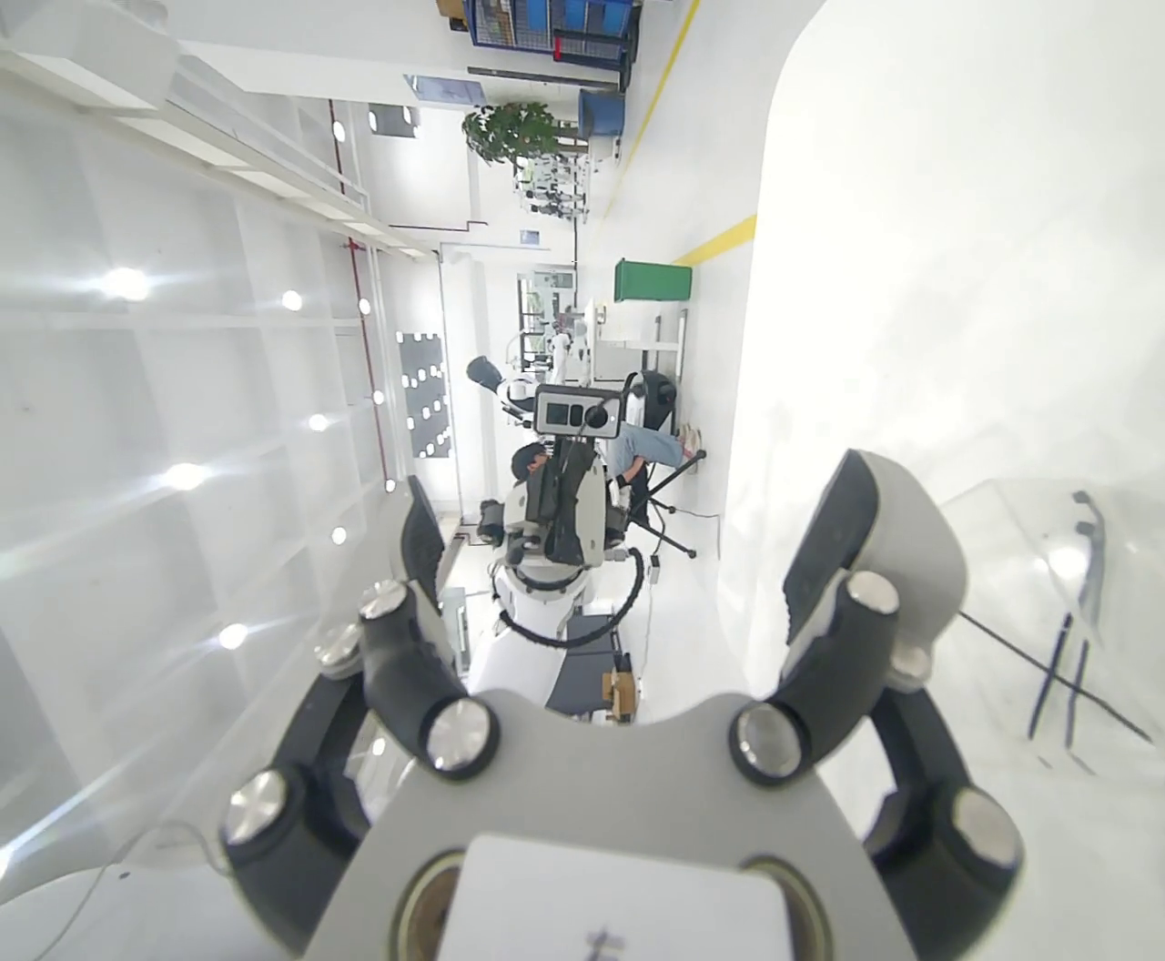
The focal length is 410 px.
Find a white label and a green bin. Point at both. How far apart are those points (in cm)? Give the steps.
White label: pixel (528, 899), depth: about 4.4 cm
Green bin: pixel (637, 281), depth: about 246.4 cm
Gap across the image: about 107.8 cm
Depth gap = 246.4 - 4.4 = 242.0 cm
Total distance = sqrt(gap across the image^2 + depth gap^2) = sqrt(107.8^2 + 242.0^2) = 264.9 cm
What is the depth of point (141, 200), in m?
3.908
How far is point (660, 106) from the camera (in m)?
3.130
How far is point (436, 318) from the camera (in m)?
6.837
